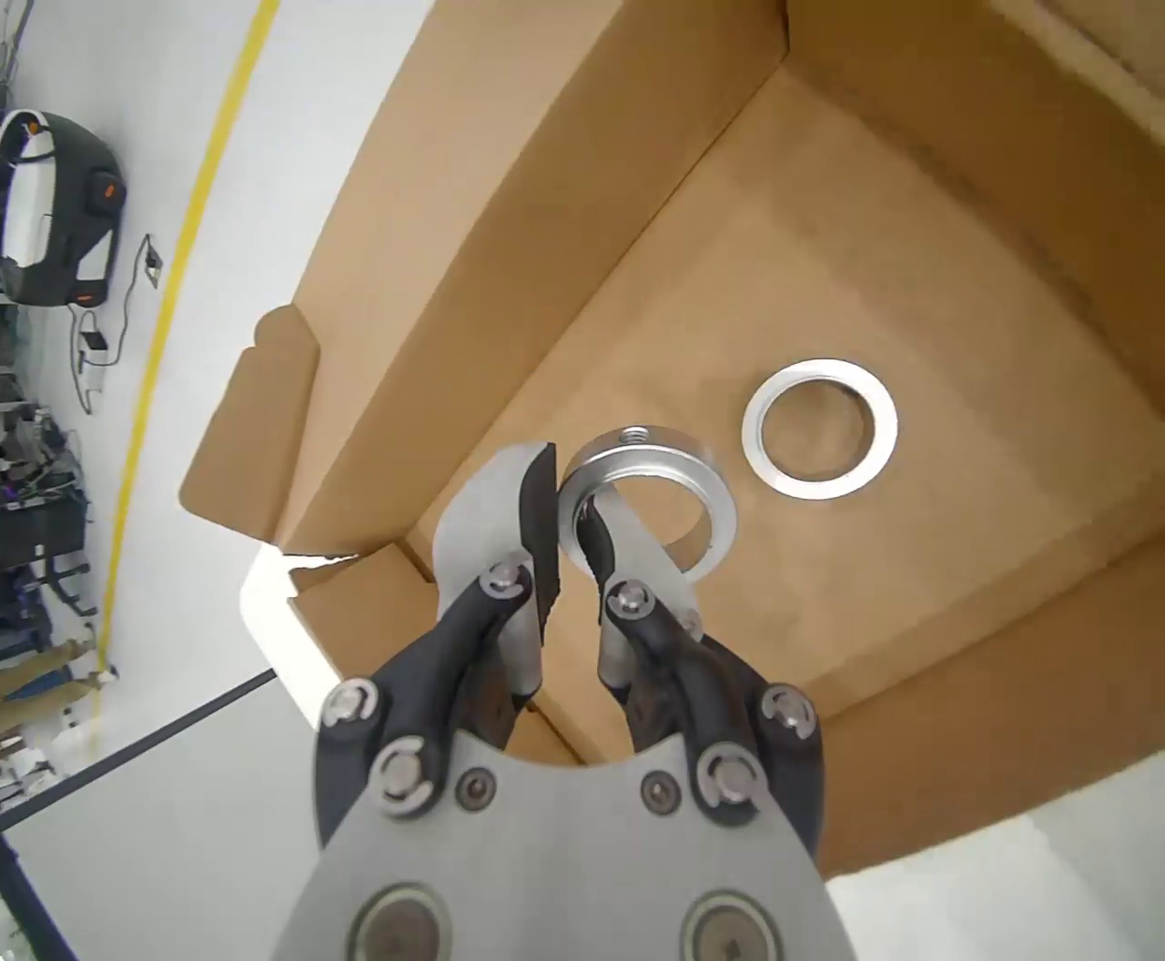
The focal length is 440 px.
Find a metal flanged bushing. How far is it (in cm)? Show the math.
Pixel: (847, 375)
Edges: (820, 359), (820, 500)
Size in the image = 500 − 359 = 141 px
Physical size ≈ 4.9 cm
Depth = focal length × physical size / size in the image = 440 × 4.9 / 141 = 15.3 cm
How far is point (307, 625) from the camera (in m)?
0.220
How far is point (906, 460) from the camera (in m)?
0.149
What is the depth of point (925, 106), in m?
0.112
